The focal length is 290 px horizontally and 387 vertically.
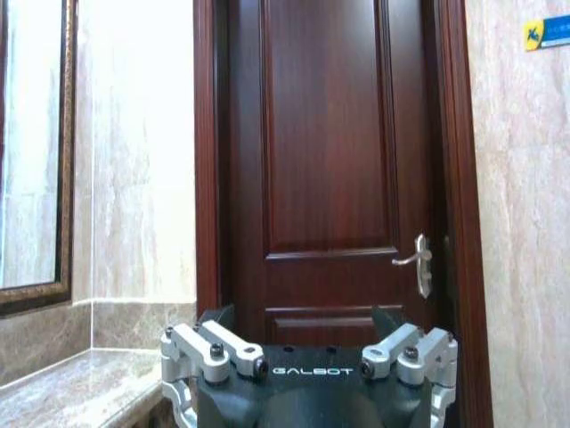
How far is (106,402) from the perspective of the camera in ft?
2.092

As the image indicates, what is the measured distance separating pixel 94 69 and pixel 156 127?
1.028ft

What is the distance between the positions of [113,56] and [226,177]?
1.824ft

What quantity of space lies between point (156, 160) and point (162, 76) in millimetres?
230

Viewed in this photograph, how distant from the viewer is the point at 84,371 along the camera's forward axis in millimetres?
800

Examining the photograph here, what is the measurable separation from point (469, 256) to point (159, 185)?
0.992 meters

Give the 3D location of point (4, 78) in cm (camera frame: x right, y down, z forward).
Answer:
(-108.9, -40.2, 110.7)

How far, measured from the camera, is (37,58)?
1110mm

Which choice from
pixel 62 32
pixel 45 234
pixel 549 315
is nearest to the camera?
pixel 549 315

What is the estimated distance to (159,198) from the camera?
998mm

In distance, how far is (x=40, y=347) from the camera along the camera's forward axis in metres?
0.809

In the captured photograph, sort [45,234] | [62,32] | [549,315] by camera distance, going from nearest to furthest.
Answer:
1. [549,315]
2. [62,32]
3. [45,234]

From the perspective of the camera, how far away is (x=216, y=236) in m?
0.938

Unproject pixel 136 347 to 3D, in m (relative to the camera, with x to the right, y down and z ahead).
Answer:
(-0.501, 0.319, 0.950)

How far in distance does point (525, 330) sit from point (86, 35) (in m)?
1.629

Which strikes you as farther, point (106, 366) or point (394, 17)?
point (394, 17)

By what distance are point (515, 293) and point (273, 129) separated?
0.839 m

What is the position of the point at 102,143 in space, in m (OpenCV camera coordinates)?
(-0.675, -0.204, 1.047)

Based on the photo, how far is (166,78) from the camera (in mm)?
1031

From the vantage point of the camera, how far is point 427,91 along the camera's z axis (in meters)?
0.970

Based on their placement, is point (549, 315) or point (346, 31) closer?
point (549, 315)

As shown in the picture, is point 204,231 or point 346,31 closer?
point 204,231

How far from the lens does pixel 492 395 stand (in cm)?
80.5
